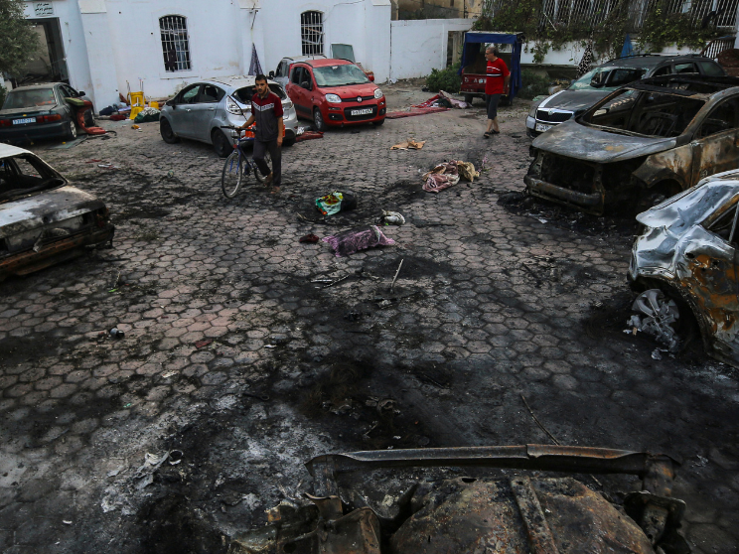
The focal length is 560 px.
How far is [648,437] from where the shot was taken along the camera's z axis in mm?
3971

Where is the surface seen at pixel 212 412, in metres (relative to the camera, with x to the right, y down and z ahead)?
(-1.16, 0.98, 4.02)

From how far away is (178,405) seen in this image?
13.4 feet

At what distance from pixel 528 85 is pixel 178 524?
60.3ft

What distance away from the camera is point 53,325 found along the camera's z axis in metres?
5.07

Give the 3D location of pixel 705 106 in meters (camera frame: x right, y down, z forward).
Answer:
(3.90, -2.03, 7.25)

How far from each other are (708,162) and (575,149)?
139 cm

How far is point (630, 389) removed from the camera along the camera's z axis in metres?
4.45

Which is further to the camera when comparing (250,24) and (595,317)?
(250,24)

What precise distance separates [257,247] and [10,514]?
434 cm

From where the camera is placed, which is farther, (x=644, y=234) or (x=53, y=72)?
(x=53, y=72)

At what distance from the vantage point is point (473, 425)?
3978 mm

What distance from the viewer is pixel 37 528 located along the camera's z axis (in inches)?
119

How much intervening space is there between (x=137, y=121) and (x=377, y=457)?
16590 millimetres

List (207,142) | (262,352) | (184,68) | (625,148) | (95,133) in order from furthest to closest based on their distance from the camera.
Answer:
(184,68)
(95,133)
(207,142)
(625,148)
(262,352)

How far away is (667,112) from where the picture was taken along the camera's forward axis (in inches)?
328

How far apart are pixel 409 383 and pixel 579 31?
18888mm

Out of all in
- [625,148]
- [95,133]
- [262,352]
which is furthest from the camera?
[95,133]

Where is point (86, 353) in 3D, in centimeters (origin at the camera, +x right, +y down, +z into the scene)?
(-248, 68, 466)

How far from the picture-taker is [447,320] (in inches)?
210

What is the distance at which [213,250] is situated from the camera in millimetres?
6886

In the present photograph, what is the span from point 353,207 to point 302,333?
11.7ft

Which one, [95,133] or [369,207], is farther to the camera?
[95,133]
